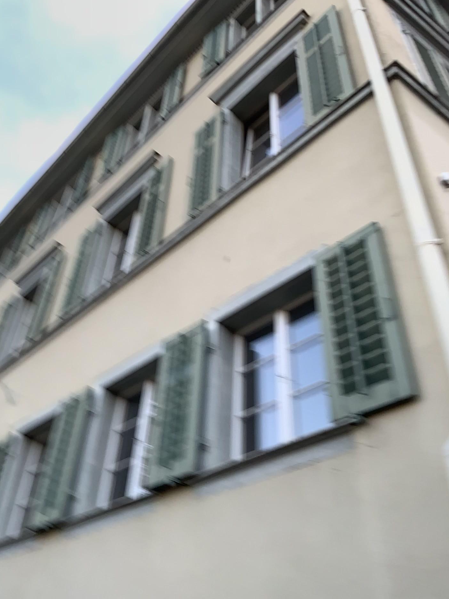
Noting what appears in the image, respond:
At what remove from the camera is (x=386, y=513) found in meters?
2.25

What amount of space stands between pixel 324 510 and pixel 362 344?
33.6 inches

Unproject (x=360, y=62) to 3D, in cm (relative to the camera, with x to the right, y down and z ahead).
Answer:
(107, -186, 402)

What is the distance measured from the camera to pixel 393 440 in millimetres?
2385

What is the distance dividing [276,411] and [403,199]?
60.9 inches

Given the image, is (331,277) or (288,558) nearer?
(288,558)

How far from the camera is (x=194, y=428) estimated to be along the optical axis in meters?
3.46

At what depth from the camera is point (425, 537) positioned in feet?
6.84

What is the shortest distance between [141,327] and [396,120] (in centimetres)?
288

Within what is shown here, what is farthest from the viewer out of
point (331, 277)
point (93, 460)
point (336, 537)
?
point (93, 460)

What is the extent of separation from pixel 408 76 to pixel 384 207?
1590mm

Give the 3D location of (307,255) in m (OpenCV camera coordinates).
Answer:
(0.58, -0.31, 3.60)

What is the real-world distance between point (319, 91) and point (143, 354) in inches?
113

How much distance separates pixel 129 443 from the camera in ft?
14.7

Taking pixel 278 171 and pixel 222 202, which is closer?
pixel 278 171

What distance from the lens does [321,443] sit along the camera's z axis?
2691 millimetres

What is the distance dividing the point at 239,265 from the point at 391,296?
1645mm

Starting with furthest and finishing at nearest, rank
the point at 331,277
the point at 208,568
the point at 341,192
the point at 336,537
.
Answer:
the point at 341,192, the point at 331,277, the point at 208,568, the point at 336,537

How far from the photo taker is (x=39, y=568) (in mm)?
4188

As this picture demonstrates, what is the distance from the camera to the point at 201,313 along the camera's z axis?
14.0ft

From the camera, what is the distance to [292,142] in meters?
4.51

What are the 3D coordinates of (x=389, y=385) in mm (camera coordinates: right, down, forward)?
(798, 416, 2494)
